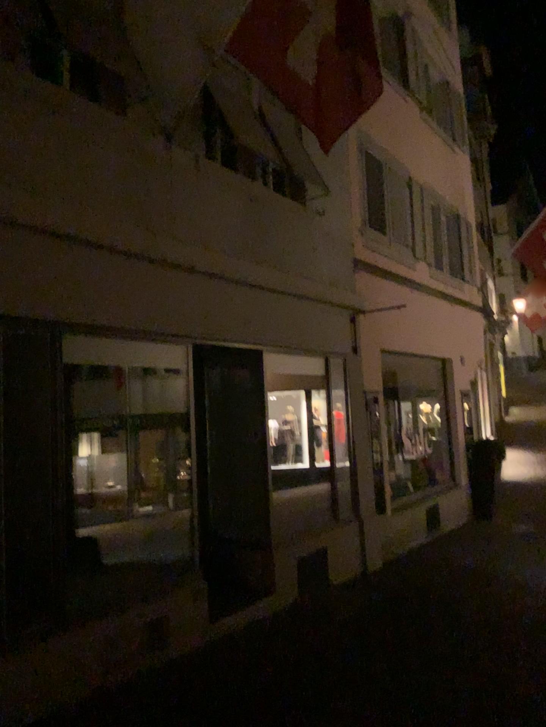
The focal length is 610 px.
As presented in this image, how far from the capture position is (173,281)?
4.73 m

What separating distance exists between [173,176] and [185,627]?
11.5ft

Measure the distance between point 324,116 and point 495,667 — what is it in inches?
155

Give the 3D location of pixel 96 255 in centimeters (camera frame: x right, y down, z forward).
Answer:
(-119, -68, 412)

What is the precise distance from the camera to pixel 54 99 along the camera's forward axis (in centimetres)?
394

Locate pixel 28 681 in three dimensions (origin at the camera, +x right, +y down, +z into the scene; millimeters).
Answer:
(-1370, 1837, 3406)

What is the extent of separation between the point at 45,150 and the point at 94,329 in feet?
3.85

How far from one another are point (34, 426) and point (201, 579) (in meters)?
1.90

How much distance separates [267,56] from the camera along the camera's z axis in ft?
14.1

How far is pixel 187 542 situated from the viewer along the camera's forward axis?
467cm

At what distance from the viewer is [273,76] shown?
14.0ft

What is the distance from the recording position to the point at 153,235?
4594 mm

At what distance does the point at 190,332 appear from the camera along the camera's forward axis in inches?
191

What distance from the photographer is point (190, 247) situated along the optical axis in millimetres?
4895

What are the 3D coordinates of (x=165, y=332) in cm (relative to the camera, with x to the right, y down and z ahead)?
(-82, -18, 462)

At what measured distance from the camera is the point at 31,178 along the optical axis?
3699 mm
